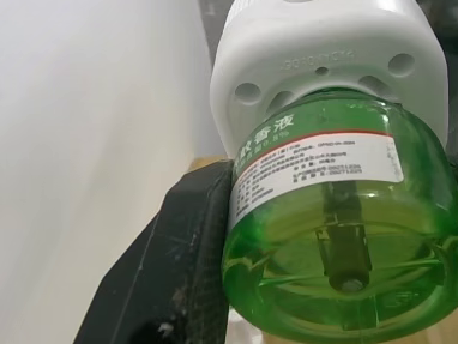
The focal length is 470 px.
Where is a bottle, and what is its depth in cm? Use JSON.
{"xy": [348, 228], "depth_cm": 6.7}
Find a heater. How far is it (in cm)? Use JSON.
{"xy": [331, 44], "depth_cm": 9.3}
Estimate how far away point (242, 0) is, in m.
0.112
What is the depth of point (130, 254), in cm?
6.5
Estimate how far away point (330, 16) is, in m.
0.093
